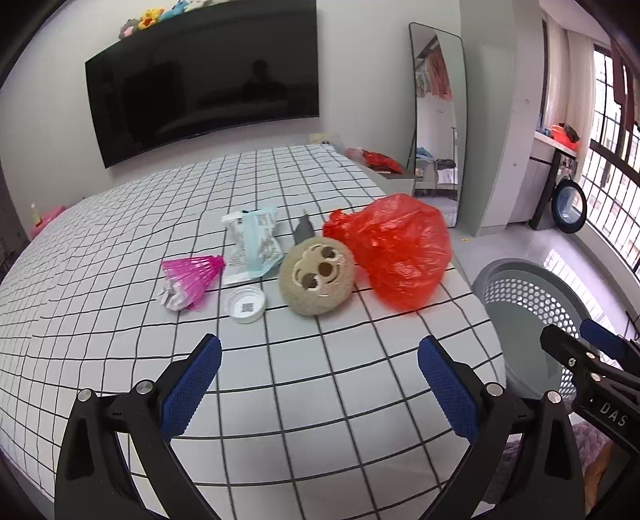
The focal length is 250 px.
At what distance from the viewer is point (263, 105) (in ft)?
3.607

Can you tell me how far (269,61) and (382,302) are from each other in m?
1.356

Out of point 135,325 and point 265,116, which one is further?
point 265,116

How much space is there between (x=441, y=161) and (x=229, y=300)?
1625 mm

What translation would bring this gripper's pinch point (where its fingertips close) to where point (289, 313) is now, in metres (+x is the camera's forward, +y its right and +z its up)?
(0.094, -0.028, -0.007)

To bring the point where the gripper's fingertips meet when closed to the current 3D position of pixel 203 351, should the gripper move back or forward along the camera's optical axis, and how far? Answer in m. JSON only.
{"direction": "back", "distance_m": 0.041}

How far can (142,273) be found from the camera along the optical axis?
0.269 metres

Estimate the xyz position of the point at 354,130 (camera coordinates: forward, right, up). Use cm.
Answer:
(133.0, 20.8, 84.4)

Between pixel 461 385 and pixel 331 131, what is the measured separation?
1.518 metres

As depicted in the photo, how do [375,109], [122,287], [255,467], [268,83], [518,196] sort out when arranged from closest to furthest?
[255,467] → [122,287] → [268,83] → [375,109] → [518,196]

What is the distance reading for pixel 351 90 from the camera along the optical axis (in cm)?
115.0

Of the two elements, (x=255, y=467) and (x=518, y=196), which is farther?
(x=518, y=196)

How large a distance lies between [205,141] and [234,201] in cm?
113.5

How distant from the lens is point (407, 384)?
0.168 m

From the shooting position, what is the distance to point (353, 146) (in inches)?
55.38

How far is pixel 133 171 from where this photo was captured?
1.151 meters

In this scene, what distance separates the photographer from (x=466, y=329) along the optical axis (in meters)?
0.200

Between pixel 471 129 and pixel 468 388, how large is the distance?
71.51 inches

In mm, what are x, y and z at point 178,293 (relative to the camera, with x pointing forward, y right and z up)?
(214, -141, -26)

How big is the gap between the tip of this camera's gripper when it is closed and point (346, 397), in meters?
0.074

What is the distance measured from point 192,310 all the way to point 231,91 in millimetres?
1299

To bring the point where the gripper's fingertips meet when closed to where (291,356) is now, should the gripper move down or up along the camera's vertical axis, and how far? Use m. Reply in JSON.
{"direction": "down", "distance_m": 0.038}

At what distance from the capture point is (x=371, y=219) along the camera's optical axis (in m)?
0.221

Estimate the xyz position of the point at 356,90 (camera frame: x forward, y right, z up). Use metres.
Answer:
(1.153, 0.210, 1.040)

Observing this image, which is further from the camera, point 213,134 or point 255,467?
point 213,134

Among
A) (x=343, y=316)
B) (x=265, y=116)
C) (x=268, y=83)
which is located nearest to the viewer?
(x=343, y=316)

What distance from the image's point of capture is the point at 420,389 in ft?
0.538
